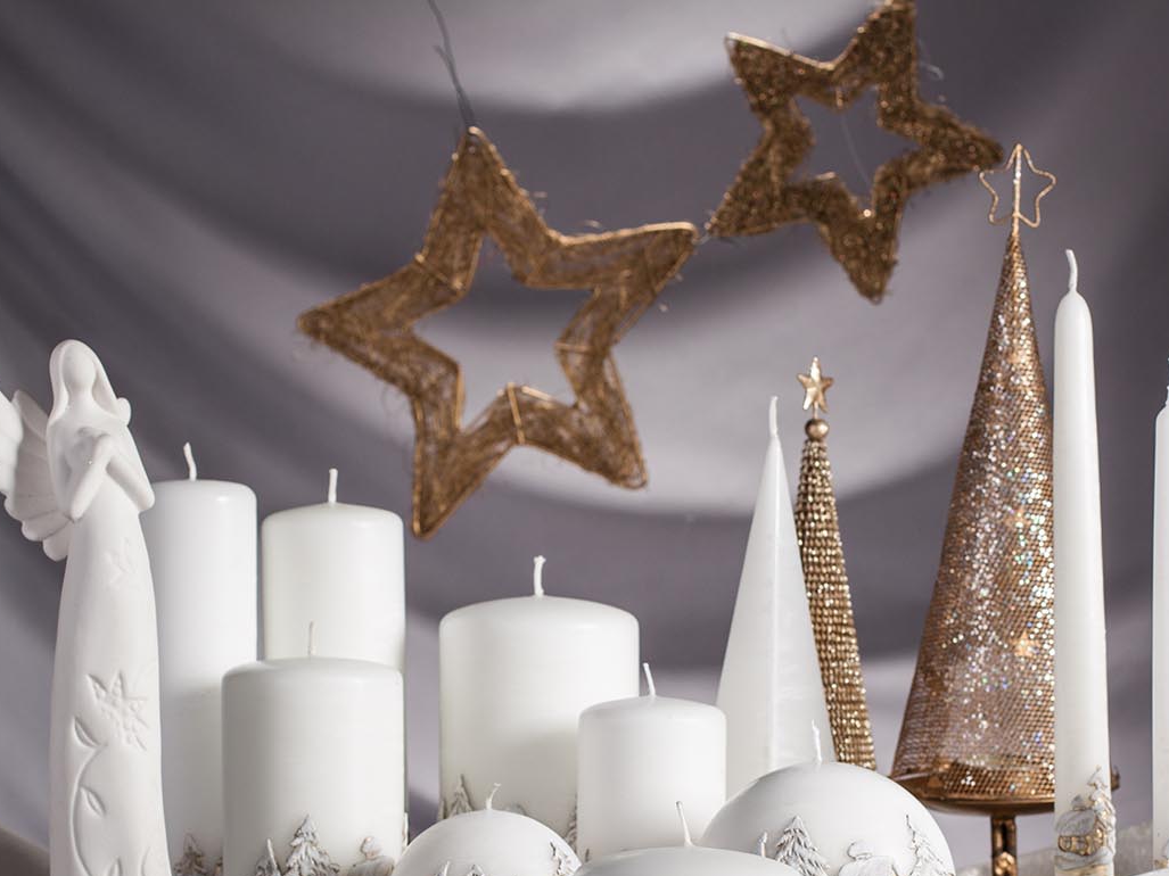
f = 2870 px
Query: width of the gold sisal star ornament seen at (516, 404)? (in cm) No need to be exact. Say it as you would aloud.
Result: seventeen centimetres
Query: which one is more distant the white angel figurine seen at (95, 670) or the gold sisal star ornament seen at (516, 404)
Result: the gold sisal star ornament
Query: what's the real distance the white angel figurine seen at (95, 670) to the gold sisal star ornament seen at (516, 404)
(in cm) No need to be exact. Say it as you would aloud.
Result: forty-four centimetres
